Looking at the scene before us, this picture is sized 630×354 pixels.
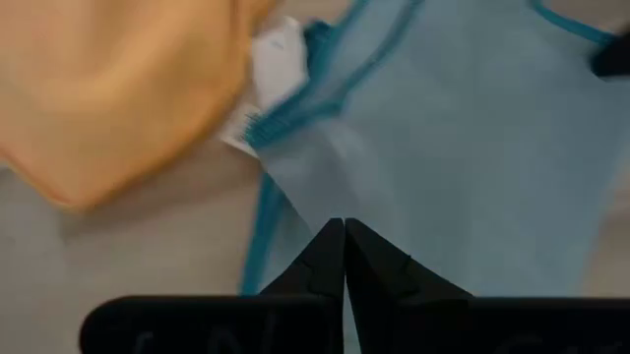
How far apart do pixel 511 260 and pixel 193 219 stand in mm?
170

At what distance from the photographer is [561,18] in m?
0.19

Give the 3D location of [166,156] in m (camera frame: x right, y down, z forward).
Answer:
(-0.071, -0.011, 0.150)

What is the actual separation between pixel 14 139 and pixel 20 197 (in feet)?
0.10

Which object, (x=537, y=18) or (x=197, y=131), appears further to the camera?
(x=537, y=18)

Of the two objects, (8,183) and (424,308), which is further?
(8,183)

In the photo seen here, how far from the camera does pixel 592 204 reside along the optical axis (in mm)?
179

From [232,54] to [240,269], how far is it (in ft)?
0.35

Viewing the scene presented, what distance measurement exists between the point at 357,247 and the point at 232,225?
0.314ft

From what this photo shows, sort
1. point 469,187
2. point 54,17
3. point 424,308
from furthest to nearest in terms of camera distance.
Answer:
1. point 469,187
2. point 54,17
3. point 424,308

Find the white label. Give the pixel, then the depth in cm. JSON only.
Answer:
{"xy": [271, 59], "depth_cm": 16.9}

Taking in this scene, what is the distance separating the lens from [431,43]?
0.587ft

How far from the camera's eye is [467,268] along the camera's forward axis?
6.68 inches

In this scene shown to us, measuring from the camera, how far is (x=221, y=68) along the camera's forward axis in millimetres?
152

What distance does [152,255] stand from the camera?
0.516 ft

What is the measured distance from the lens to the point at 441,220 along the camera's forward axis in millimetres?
171

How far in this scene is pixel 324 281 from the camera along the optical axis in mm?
63

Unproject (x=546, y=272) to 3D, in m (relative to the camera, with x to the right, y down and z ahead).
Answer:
(0.126, 0.051, 0.173)
